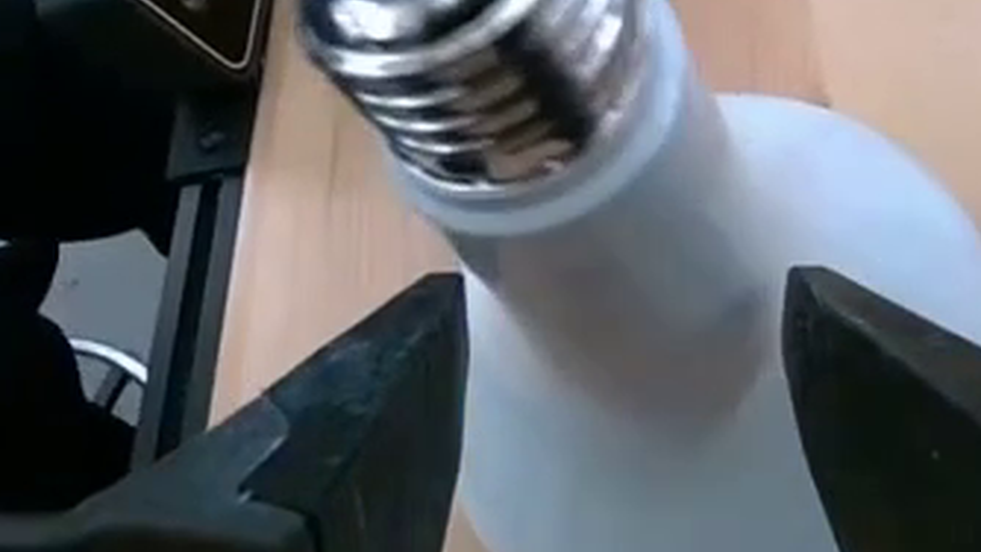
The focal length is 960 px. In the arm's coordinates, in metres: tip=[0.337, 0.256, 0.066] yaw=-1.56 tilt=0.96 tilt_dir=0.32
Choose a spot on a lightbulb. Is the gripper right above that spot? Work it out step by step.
Lightbulb: at (624, 333)
Going straight down, the gripper lands at: (640, 319)
Error right in the picture ≈ -0.001 m
Error up in the picture ≈ -0.002 m
Picture right, in the arm's axes = (cos(yaw), sin(yaw)) = (cos(-1.56), sin(-1.56)) = (0.011, -1.000)
Picture up, in the arm's axes = (-sin(yaw), cos(yaw)) = (1.000, 0.011)
Move = error right · picture right + error up · picture up = -0.001 · (0.011, -1.000) + (-0.002) · (1.000, 0.011) = (-0.002, 0.001) m
Target = tip + move = (0.337, 0.256) + (-0.002, 0.001) = (0.335, 0.257) m
Distance to move = √((-0.002)² + 0.001²) = 0.002 m
Lined up (within 0.02 m)? 0.002 < 0.02, so yes
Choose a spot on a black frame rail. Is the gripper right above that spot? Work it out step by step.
Black frame rail: at (189, 315)
Going straight down, the gripper lands at: (640, 319)
Error right in the picture ≈ -0.132 m
Error up in the picture ≈ 0.042 m
Picture right, in the arm's axes = (cos(yaw), sin(yaw)) = (cos(-1.56), sin(-1.56)) = (0.011, -1.000)
Picture up, in the arm's axes = (-sin(yaw), cos(yaw)) = (1.000, 0.011)
Move = error right · picture right + error up · picture up = -0.132 · (0.011, -1.000) + 0.042 · (1.000, 0.011) = (0.041, 0.132) m
Target = tip + move = (0.337, 0.256) + (0.041, 0.132) = (0.378, 0.388) m
Distance to move = √(0.041² + 0.132²) = 0.138 m
Lined up (within 0.02 m)? 0.138 ≥ 0.02, so no
